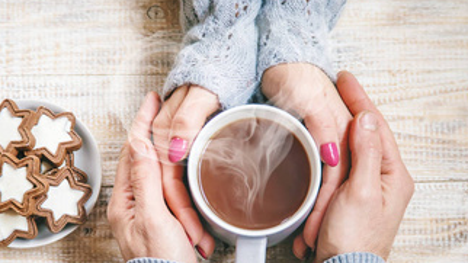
breadth of the hot chocolate at column 255, row 173:
74 mm
the white ceramic mug at column 243, row 236 observed depth:
491 mm
camera depth of the hot chocolate at column 255, row 173:
527 mm
